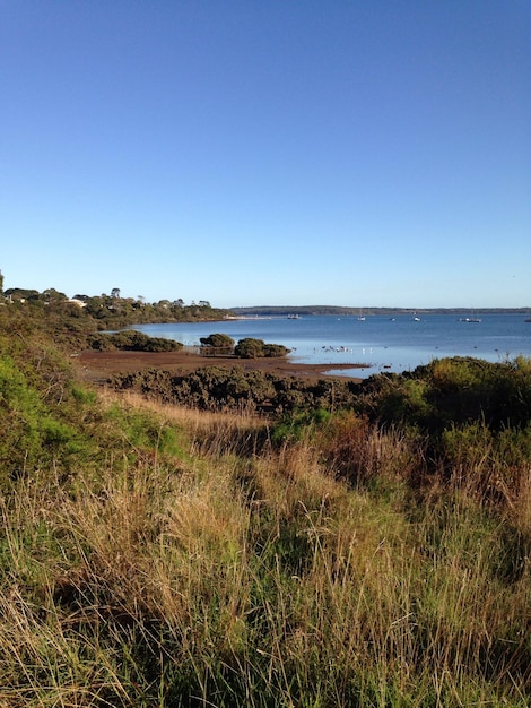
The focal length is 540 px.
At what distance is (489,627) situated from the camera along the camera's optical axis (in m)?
2.94

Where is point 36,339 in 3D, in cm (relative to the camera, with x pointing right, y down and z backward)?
(-341, -21, -806)

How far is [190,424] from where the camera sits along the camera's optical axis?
12578mm

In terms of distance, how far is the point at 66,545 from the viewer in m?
3.71

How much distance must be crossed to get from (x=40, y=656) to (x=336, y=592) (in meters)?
1.54

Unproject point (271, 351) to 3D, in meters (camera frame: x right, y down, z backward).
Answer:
(0.48, -0.22, -41.91)

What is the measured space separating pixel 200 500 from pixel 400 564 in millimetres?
1507

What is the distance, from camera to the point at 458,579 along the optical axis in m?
3.25

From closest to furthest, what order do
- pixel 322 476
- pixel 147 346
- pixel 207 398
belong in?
pixel 322 476
pixel 207 398
pixel 147 346

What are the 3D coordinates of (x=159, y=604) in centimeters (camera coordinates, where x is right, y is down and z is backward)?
(-57, 135, -292)

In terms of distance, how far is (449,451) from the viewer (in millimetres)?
8086

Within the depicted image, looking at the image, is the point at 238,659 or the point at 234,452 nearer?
the point at 238,659

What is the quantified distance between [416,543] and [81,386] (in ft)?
18.7

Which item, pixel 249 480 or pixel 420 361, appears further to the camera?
pixel 420 361

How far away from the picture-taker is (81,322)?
6994 centimetres

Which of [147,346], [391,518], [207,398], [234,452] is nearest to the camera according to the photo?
[391,518]

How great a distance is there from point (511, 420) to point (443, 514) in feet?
14.2

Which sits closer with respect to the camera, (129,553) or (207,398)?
(129,553)

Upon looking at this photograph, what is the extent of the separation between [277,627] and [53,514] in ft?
6.32

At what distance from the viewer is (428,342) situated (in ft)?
196

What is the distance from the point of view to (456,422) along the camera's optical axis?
9.41 m

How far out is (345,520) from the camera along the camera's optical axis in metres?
4.18

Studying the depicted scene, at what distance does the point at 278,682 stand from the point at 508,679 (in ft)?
3.89
